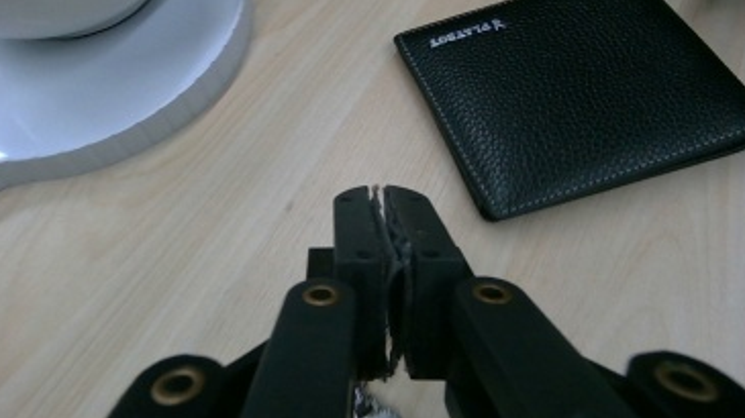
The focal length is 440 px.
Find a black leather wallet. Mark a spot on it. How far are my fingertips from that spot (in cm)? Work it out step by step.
Where the fingertips would meet: pixel (380, 221), depth ≈ 11.4 cm
Black leather wallet: pixel (584, 96), depth ≈ 16.7 cm
Forward = object depth - fingertip depth = 16.7 - 11.4 = 5.3 cm
Right of the fingertips ≈ 8.2 cm
Down from the fingertips ≈ -4.4 cm
Straight-line distance = √(forward² + right² + down²) = √(5.3² + 8.2² + (-4.4)²) = 10.7 cm
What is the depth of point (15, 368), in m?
0.147
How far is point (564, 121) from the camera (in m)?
0.164
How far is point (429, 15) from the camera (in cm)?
21.5
